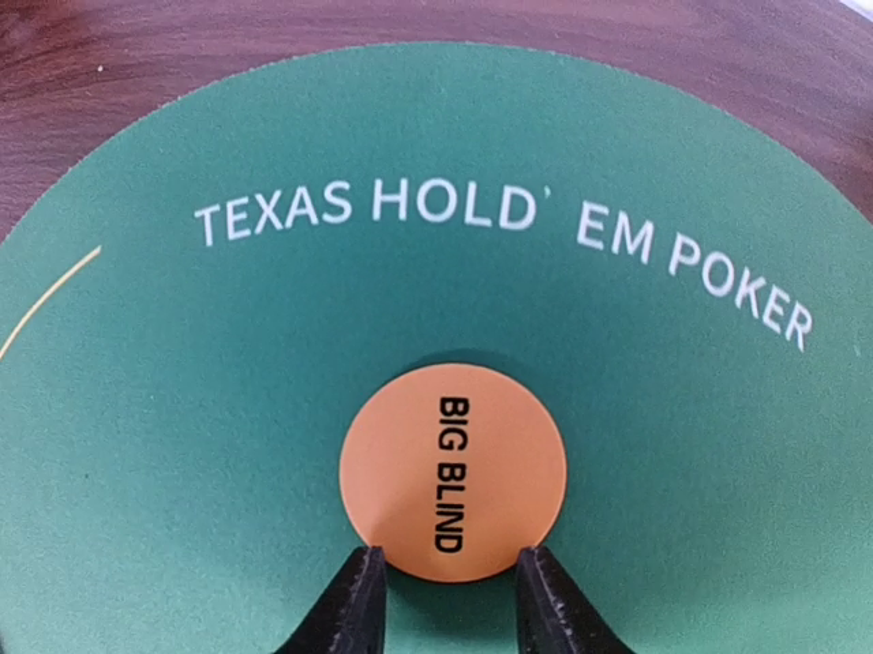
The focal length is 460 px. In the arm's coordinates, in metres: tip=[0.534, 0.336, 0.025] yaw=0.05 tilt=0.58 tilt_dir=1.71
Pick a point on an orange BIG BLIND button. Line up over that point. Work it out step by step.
Orange BIG BLIND button: at (453, 462)
Going straight down, the gripper lands at: (450, 571)
Offset right in the picture ~ 0.001 m
Offset up in the picture ~ 0.025 m
Picture right, in the arm's axes = (cos(yaw), sin(yaw)) = (cos(0.05), sin(0.05)) = (0.999, 0.050)
Picture up, in the arm's axes = (-sin(yaw), cos(yaw)) = (-0.050, 0.999)
Move = offset right * picture right + offset up * picture up = 0.001 * (0.999, 0.050) + 0.025 * (-0.050, 0.999) = (0.000, 0.025) m
Goal = tip + move = (0.534, 0.336) + (0.000, 0.025) = (0.534, 0.361) m
Length of the move = sqrt(0.000**2 + 0.025**2) = 0.025 m
Lined up already (within 0.02 m)? 0.025 >= 0.02, so no
